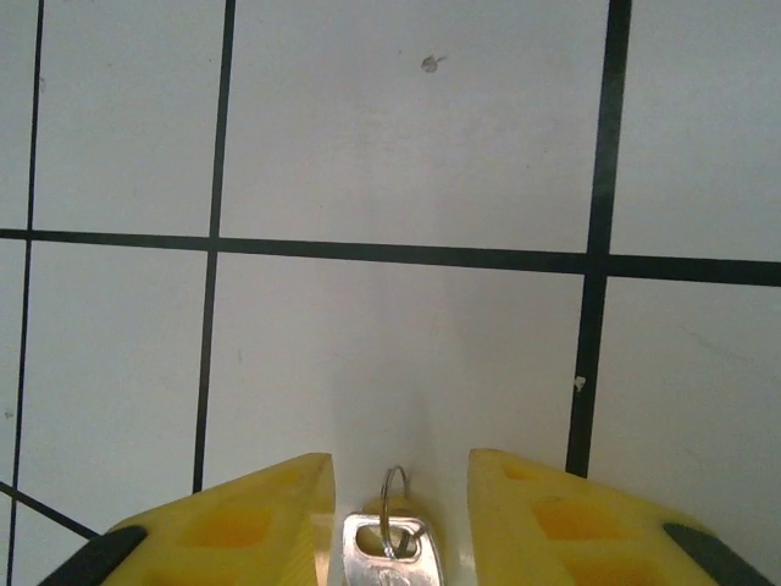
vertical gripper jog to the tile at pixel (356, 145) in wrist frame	5 centimetres up
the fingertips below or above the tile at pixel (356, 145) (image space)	Below
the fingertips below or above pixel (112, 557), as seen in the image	Above
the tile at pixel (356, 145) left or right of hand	Left
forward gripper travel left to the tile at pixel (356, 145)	5 centimetres
